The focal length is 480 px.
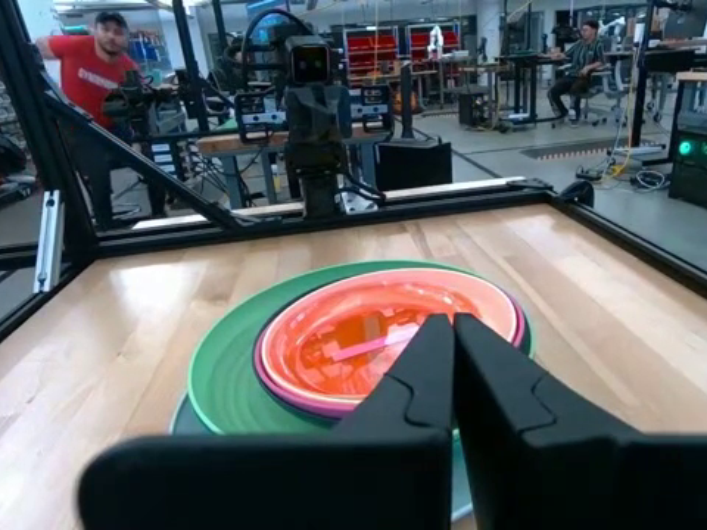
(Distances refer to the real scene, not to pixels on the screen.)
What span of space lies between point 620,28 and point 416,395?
5460 mm

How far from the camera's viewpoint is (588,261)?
54.2 cm

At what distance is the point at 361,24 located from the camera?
4855 millimetres

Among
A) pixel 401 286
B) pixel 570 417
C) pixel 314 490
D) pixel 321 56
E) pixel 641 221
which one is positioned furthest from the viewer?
pixel 641 221

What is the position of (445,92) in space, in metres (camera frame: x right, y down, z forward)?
(1.012, -1.889, 5.139)

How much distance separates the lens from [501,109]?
516.5 cm

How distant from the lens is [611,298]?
1.499 feet

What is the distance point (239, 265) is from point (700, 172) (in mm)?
3786

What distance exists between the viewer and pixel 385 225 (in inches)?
29.37

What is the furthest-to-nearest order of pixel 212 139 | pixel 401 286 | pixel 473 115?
pixel 473 115
pixel 212 139
pixel 401 286

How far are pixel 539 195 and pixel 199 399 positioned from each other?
0.641m

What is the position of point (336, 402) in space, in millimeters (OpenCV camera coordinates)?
(-9, 80, 278)

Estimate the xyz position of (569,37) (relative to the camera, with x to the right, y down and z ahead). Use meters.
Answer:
(2.178, -2.298, 4.608)

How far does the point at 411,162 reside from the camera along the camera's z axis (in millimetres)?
2663

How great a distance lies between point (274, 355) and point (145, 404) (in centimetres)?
13.1

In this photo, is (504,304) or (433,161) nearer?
(504,304)

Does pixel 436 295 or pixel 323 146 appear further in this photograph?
pixel 323 146

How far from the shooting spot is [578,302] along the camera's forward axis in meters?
0.456

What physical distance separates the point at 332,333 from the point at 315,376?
61mm

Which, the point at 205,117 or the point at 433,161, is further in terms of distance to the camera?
the point at 433,161

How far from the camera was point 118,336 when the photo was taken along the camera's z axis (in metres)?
0.513

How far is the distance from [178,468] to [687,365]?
0.422 m

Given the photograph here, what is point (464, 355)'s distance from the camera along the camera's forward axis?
8.4 cm
